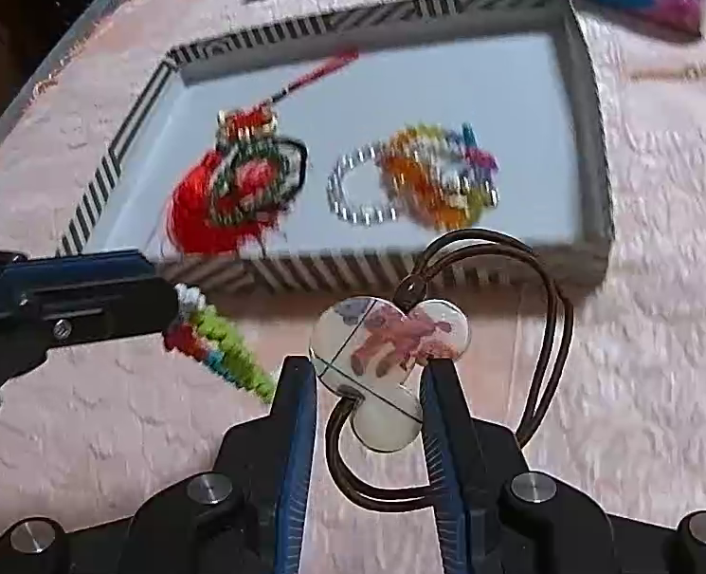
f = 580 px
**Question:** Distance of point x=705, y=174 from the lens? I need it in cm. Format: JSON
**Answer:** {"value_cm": 27.6}

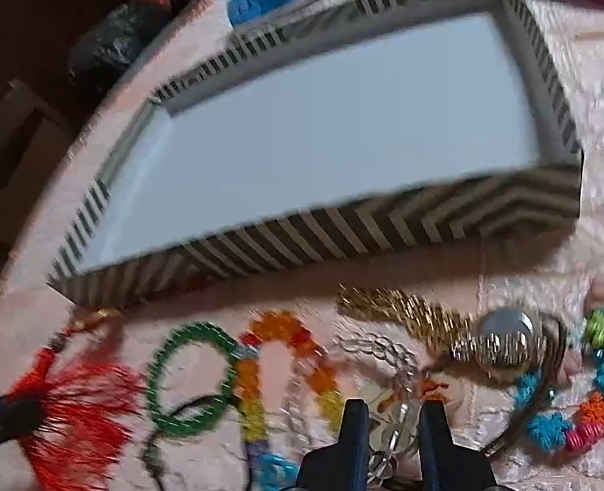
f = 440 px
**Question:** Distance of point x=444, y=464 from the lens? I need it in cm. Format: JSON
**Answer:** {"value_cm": 8.1}

